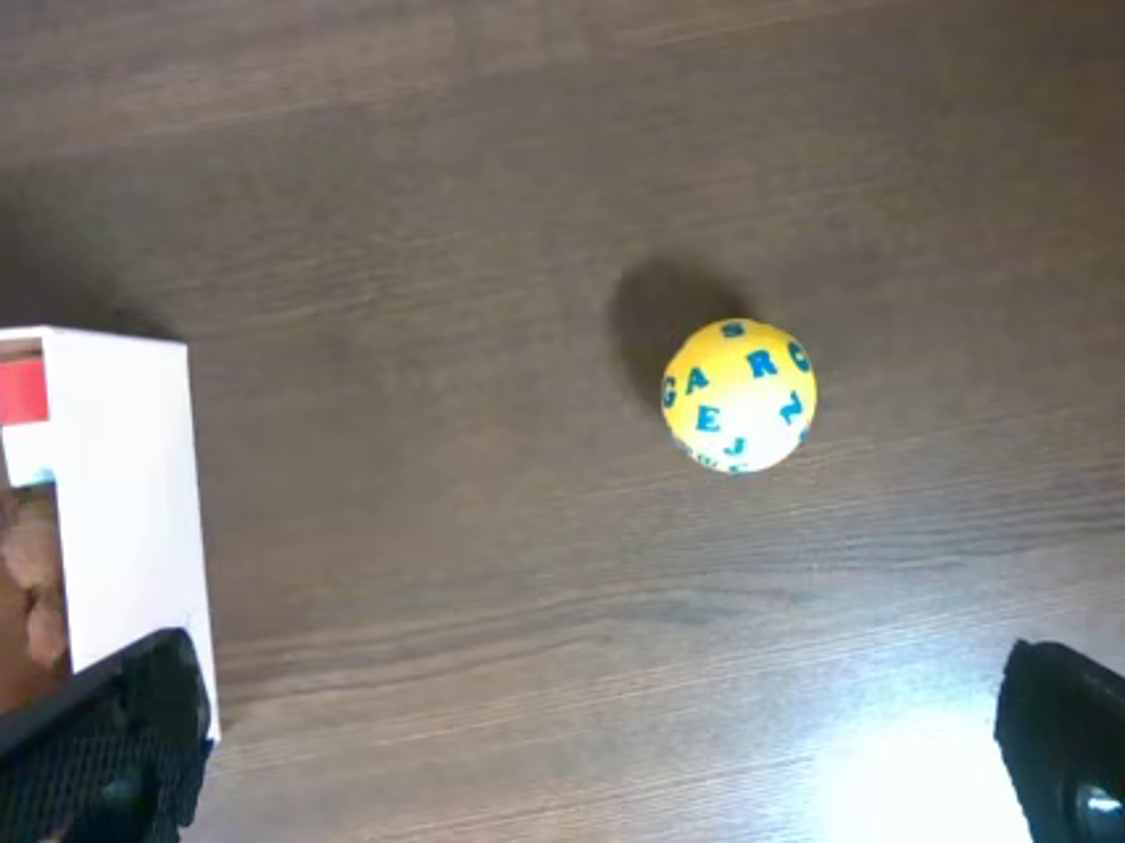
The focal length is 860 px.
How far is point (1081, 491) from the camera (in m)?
0.412
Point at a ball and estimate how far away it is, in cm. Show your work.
Location: (741, 372)
Edges: (662, 396), (815, 396)
Size in pixels = 815 - 662 = 153 px
Real size ≈ 6.3 cm
Distance = focal length × real size / size in pixels = 860 × 6.3 / 153 = 35.4 cm
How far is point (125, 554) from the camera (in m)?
0.332
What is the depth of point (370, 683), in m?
0.397
